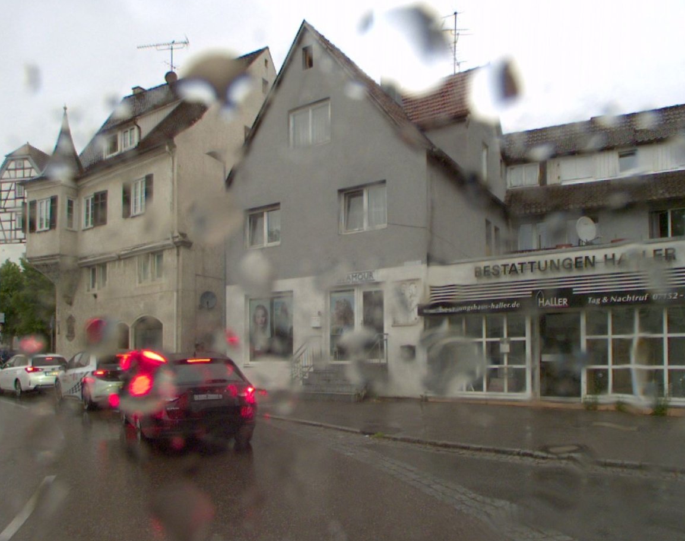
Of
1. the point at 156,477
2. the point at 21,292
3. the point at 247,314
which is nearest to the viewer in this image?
the point at 156,477

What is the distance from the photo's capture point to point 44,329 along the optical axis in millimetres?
35150

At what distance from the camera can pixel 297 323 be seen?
720 inches

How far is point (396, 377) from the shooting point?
16182mm

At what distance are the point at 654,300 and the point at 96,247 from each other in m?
21.4

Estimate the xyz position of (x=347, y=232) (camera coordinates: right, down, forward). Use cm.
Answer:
(8, -108, 1776)

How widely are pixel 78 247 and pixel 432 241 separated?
1728cm

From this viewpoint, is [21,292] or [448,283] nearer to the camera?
[448,283]

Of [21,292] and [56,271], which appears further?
[21,292]

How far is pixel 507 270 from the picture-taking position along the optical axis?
1499 centimetres

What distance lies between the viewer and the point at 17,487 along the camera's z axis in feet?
19.9

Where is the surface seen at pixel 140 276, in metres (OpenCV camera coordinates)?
(-8.46, 0.27, 23.52)

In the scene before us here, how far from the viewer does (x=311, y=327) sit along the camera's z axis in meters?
18.0

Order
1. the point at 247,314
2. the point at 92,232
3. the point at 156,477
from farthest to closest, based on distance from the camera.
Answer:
the point at 92,232 → the point at 247,314 → the point at 156,477

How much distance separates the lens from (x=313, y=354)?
17644 millimetres

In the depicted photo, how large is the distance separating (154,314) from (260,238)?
6039mm

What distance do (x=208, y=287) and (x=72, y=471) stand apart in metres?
16.4

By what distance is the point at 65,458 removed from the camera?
303 inches

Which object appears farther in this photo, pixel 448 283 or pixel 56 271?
pixel 56 271

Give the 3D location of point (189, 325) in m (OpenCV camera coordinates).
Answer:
(-6.01, 2.11, 21.84)

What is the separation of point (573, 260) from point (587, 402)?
3321 millimetres

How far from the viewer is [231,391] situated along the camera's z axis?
27.0 feet

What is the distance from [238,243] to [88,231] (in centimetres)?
949
